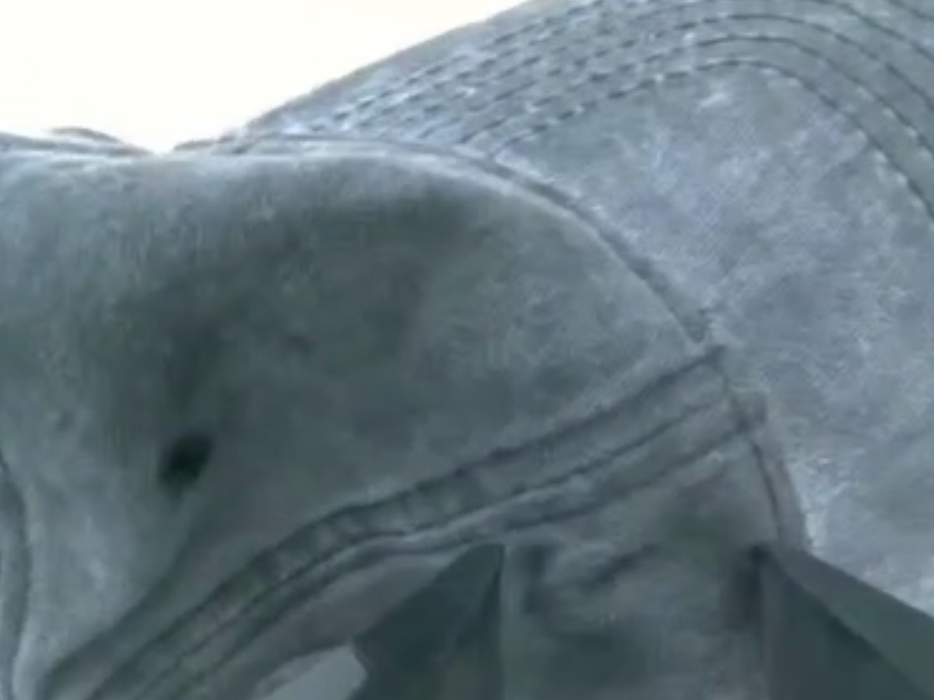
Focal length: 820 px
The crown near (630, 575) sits 0.3 centimetres from the gripper's fingertips.
